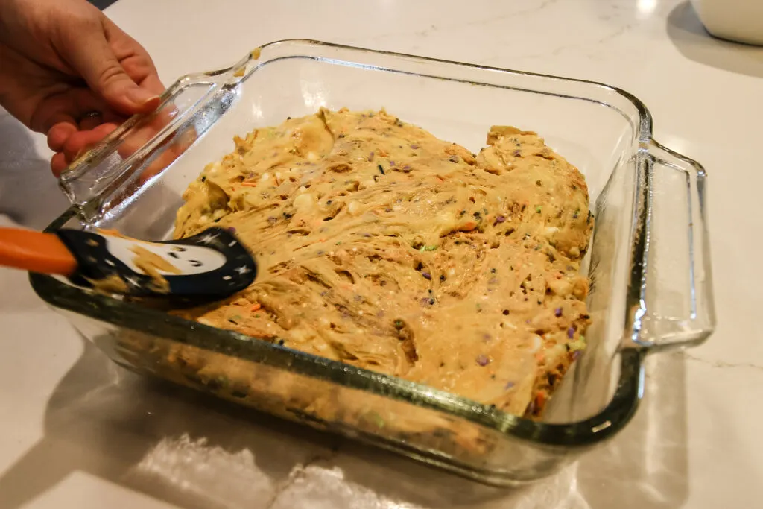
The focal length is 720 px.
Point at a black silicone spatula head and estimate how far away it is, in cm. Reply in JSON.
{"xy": [161, 264], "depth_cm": 24.7}
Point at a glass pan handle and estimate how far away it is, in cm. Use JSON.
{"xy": [674, 255], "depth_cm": 25.0}
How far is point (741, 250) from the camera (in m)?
0.309
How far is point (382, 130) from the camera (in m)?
0.330
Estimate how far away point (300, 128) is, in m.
0.335
